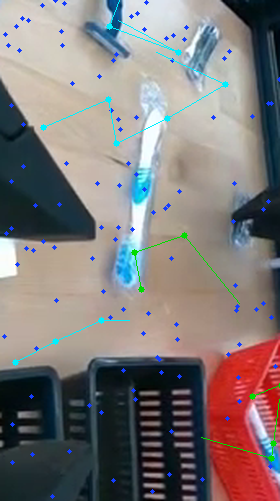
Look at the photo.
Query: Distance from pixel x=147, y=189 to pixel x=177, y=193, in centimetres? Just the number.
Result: 5.7
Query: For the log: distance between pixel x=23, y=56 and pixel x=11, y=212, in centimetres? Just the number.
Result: 28.7
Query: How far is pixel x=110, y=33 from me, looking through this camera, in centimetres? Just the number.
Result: 40.0
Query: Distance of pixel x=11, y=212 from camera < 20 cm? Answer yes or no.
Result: Yes
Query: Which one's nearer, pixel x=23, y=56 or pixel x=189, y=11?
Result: pixel x=23, y=56
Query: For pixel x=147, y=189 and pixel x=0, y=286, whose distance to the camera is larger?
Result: pixel x=147, y=189
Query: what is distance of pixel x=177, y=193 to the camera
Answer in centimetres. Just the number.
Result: 46.3
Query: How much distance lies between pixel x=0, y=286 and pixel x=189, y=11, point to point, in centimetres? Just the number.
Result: 37.0
